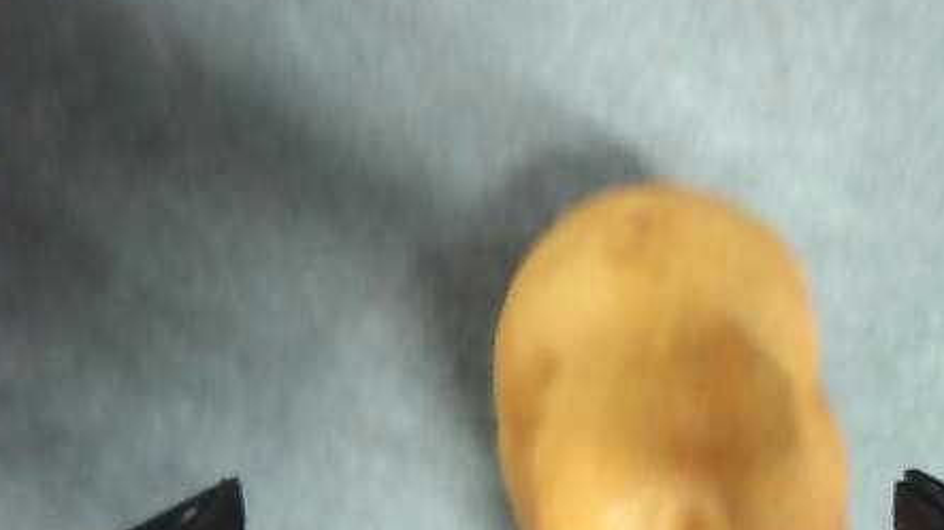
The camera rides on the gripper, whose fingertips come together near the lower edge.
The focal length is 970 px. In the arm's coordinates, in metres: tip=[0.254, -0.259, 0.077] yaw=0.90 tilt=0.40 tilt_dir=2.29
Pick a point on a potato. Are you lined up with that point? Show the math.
Potato: pixel (674, 450)
Where the gripper would land: (563, 488)
Offset right in the picture ≈ 0.017 m
Offset up in the picture ≈ 0.006 m
Picture right, in the arm's axes = (cos(yaw), sin(yaw)) = (cos(0.90), sin(0.90)) = (0.622, 0.783)
Picture up, in the arm's axes = (-sin(yaw), cos(yaw)) = (-0.783, 0.622)
Move = offset right × picture right + offset up × picture up = 0.017 × (0.622, 0.783) + 0.006 × (-0.783, 0.622) = (0.006, 0.017) m
Goal = tip + move = (0.254, -0.259) + (0.006, 0.017) = (0.260, -0.242) m
Length of the move = √(0.006² + 0.017²) = 0.018 m
Lined up (within 0.02 m)? 0.018 < 0.02, so yes
